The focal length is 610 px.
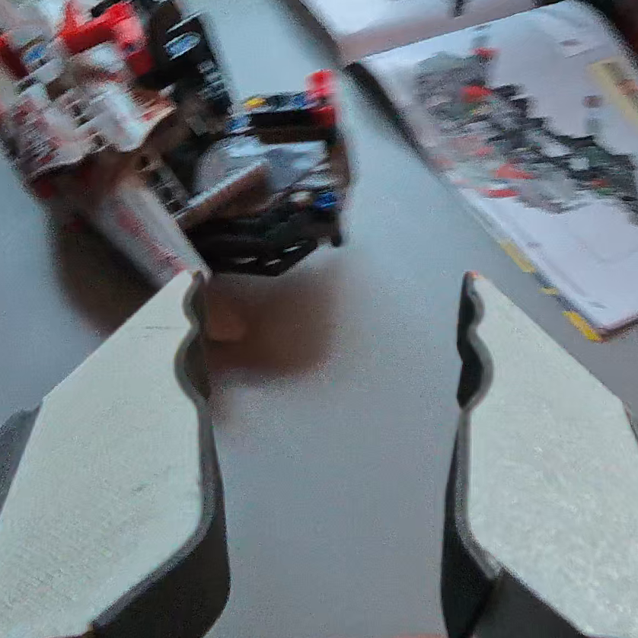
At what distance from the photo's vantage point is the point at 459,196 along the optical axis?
26.3cm

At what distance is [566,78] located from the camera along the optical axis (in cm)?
30.2

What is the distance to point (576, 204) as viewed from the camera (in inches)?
10.31

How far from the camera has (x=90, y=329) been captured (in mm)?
218

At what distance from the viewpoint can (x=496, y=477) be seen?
80 mm

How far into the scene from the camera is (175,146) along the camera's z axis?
0.671ft

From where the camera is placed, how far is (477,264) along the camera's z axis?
23.9 centimetres

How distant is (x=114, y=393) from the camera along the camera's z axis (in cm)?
9.6

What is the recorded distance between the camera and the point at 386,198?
0.861ft
